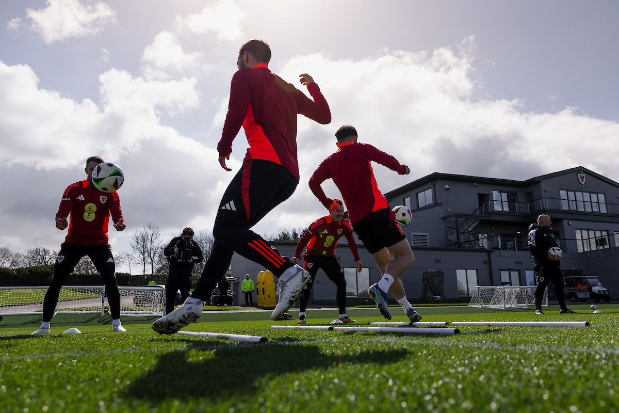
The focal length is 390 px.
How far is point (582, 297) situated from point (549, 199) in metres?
15.4

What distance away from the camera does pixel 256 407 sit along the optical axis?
1.07 metres

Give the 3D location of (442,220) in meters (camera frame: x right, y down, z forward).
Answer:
(12.50, 1.29, 36.78)

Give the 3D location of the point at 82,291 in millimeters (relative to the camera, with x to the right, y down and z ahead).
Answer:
(-8058, 3034, 13891)

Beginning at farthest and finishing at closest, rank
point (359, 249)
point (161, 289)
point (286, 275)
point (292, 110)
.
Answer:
point (359, 249) → point (161, 289) → point (292, 110) → point (286, 275)

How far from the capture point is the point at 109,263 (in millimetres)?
5188

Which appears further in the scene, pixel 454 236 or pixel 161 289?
pixel 454 236

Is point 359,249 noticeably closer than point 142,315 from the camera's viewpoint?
No

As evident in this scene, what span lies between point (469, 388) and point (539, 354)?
862mm

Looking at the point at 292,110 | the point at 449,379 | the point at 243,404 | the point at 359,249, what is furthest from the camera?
the point at 359,249

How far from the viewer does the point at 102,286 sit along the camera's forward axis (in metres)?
12.3

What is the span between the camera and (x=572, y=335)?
9.25 ft

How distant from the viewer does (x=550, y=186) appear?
4025 cm

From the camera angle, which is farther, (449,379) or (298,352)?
(298,352)

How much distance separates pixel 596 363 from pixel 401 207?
556 cm

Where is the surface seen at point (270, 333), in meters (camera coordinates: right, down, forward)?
(-0.36, 1.19, 3.65)

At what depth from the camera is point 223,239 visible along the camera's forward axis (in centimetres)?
294

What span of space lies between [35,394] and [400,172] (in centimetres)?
402

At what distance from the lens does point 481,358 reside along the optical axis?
1.75 meters

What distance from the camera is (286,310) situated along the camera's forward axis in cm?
279

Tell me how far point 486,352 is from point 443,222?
36.8 metres

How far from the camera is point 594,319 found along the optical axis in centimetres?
577

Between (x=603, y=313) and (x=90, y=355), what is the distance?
9886 mm
